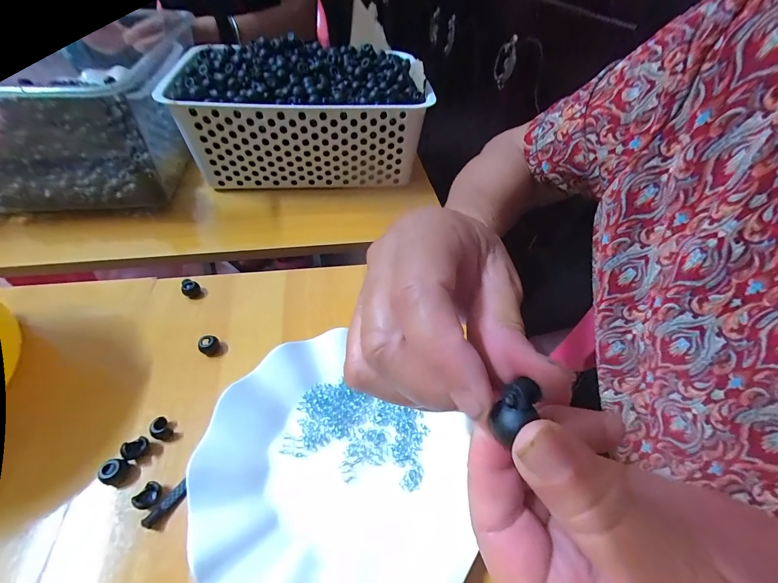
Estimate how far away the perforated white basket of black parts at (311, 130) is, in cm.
44.7
